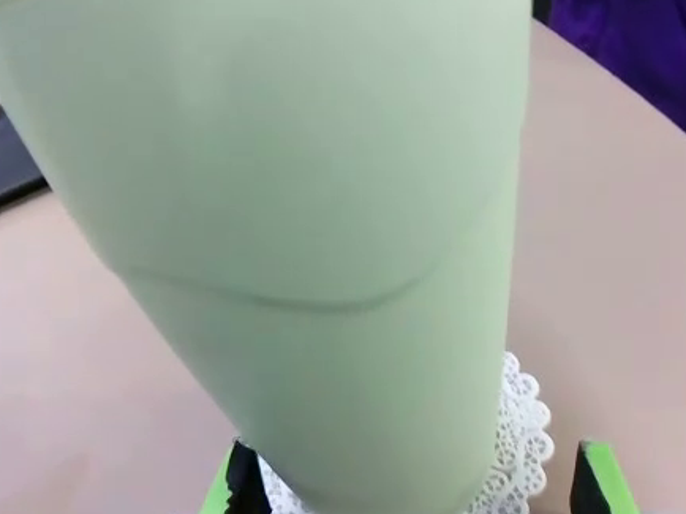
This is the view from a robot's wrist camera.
Estimate, in the real 3D scene, the distance from the coaster at <520, 457> to point <618, 356>.
[1] 5.3cm
[2] 14.2cm
[3] 23.2cm
[4] 8.7cm
-> 1
Is the coaster at <520, 457> less than 20cm away from where the picture was taken?
[1] Yes
[2] No
-> 1
need distance point <106, 328> to point <87, 321>
-> 1.5cm.
